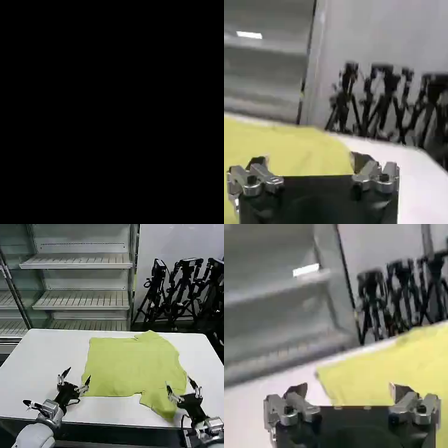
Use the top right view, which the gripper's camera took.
what depth is the point at (372, 35) at Answer: approximately 109.1cm
depth of the shirt seen at (225, 146) Answer: approximately 36.4cm
What distance separates the point at (272, 59) from the camera? Answer: approximately 107.6cm
Along the viewing direction, how far away is the point at (402, 11)? Answer: approximately 108.4cm
Is the point at (257, 153) set back farther from the camera than the point at (405, 168)? Answer: no
depth of the point at (314, 151) Answer: approximately 42.0cm
distance the point at (405, 168) and the shirt seen at (225, 146) Answer: approximately 36.0cm
